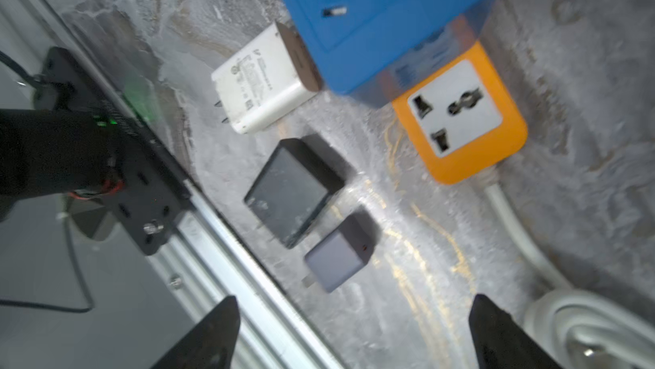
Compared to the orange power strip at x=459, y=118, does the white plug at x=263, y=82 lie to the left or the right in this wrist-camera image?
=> Left.
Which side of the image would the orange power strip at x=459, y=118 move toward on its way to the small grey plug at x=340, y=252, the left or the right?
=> Left.
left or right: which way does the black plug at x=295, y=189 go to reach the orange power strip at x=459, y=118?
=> Right.
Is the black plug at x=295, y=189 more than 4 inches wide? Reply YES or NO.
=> NO.
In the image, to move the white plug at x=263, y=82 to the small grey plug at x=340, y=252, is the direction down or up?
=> Down.
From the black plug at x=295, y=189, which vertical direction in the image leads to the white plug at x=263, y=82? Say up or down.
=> Up.
